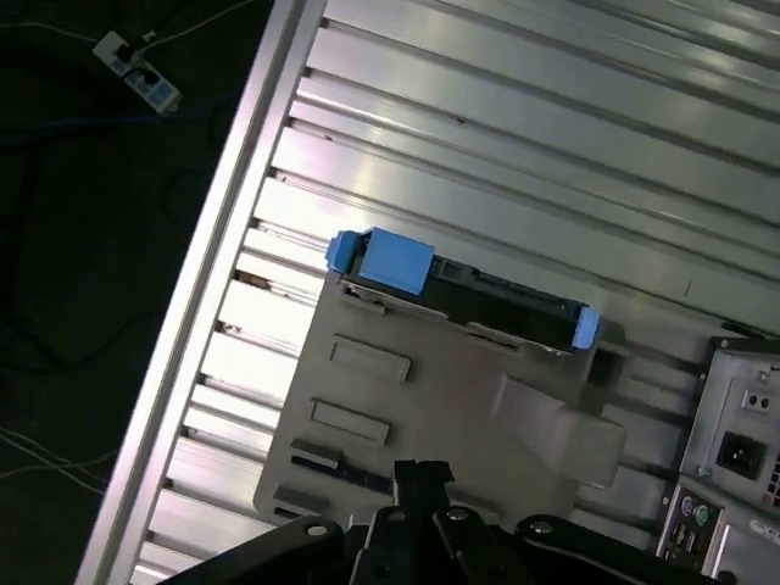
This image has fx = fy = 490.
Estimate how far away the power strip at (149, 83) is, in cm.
115.1
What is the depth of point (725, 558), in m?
0.287
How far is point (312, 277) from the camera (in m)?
0.352
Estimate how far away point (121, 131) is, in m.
1.160
